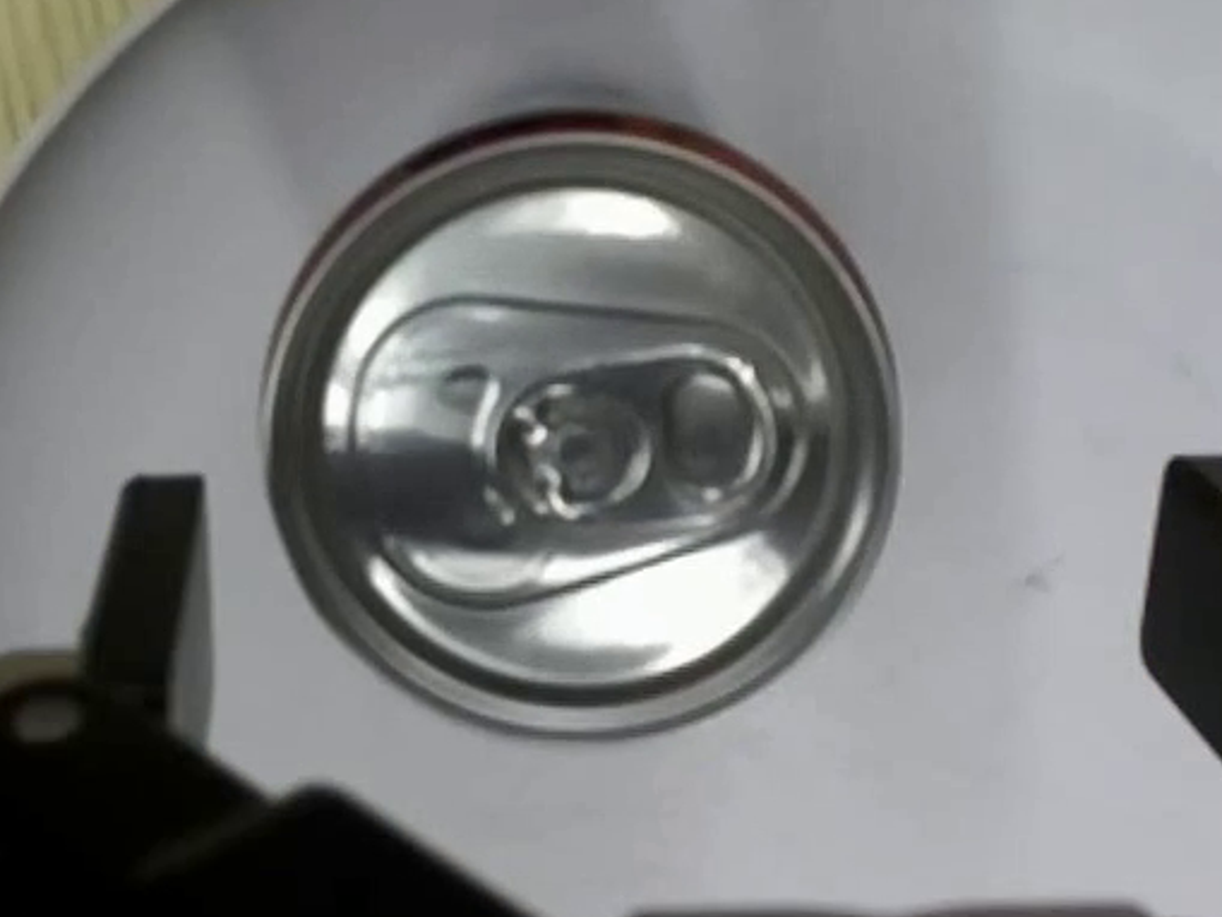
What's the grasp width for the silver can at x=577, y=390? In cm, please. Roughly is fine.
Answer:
5 cm or so.
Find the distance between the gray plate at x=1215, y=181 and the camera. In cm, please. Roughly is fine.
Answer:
24 cm or so.
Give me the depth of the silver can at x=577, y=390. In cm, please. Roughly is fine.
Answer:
It's about 15 cm away.
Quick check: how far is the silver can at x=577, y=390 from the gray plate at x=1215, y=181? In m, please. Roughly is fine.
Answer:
Just about 0.14 m.
